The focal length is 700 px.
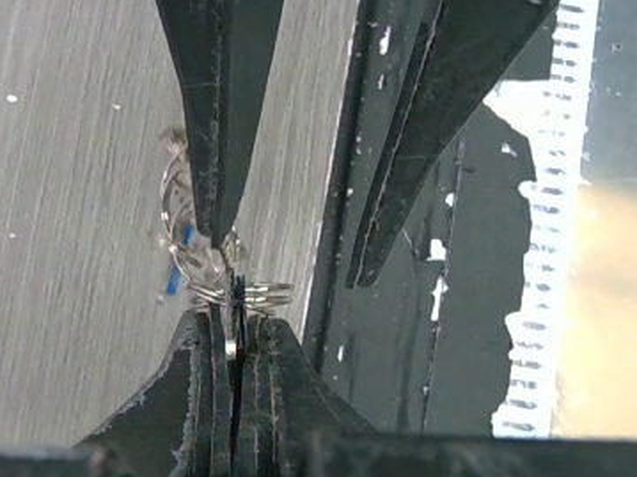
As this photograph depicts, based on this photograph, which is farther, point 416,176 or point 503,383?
point 503,383

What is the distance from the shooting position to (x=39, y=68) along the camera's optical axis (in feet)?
1.287

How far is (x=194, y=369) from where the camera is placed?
10.5 cm

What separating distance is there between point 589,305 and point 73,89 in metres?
0.315

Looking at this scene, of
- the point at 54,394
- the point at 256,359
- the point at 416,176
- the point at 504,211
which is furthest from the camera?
the point at 504,211

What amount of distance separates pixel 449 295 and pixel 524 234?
54 millimetres

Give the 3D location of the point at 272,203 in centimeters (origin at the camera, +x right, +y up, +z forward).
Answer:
(-2.7, 2.0, 39.2)

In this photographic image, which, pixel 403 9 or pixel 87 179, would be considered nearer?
pixel 87 179

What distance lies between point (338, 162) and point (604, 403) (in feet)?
0.642

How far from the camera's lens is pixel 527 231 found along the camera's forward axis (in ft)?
1.308

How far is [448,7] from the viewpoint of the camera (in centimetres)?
10.9

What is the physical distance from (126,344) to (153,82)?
150mm

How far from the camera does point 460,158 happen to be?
40.0 cm

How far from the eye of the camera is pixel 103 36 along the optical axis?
397mm

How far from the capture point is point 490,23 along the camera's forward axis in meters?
0.110

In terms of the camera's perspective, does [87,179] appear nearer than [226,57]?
No

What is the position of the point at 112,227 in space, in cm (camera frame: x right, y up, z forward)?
(-11.6, 0.6, 38.4)

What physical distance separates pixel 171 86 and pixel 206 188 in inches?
10.57

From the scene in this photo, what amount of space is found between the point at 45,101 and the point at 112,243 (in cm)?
9.2

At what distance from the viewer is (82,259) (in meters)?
0.381

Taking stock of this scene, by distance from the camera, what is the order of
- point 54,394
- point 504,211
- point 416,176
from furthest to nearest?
point 504,211, point 54,394, point 416,176

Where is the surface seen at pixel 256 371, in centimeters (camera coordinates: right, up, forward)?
(-1.0, -2.0, 10.5)

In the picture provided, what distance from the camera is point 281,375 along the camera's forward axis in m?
0.103
